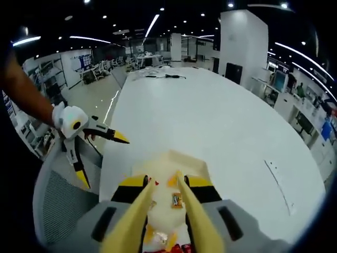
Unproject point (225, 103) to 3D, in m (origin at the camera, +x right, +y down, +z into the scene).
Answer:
(0.371, -0.151, 0.621)

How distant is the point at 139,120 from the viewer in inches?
19.47

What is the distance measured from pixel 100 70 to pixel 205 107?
584.3cm

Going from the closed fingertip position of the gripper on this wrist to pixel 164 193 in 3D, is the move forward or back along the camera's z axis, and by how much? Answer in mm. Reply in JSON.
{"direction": "forward", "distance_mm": 122}

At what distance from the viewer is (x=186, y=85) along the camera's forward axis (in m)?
0.849

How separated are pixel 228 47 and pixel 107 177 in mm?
3425

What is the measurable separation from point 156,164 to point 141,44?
6.745 metres

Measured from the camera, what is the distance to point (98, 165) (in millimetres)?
323

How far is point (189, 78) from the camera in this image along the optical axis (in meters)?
1.019

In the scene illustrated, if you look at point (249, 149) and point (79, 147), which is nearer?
point (79, 147)

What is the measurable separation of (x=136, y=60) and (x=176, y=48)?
2.332 meters

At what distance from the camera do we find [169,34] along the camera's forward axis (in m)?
4.500

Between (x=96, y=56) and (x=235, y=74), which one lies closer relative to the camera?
(x=235, y=74)

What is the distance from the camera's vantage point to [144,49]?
5.017 m

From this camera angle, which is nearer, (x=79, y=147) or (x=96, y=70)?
(x=79, y=147)

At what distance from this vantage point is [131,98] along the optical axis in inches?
26.81

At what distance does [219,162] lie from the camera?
31.8cm

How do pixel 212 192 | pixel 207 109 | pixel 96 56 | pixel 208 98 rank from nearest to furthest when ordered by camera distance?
pixel 212 192
pixel 207 109
pixel 208 98
pixel 96 56

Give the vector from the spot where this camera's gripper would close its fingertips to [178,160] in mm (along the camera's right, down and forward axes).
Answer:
(24, 44, 193)

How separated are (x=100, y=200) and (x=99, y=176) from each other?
93 mm

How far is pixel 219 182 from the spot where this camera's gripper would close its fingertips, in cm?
22.4

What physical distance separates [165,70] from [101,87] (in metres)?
3.542

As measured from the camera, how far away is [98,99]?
106.88 inches

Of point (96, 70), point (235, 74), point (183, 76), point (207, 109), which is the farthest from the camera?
point (96, 70)

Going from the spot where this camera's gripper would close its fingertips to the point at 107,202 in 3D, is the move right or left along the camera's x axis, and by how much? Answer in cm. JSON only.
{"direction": "left", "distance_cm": 5.2}

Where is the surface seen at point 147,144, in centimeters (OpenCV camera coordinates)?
(-7.0, 6.1, 38.5)

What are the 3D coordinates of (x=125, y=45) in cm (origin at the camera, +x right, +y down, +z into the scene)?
(-237.7, -469.3, 475.8)
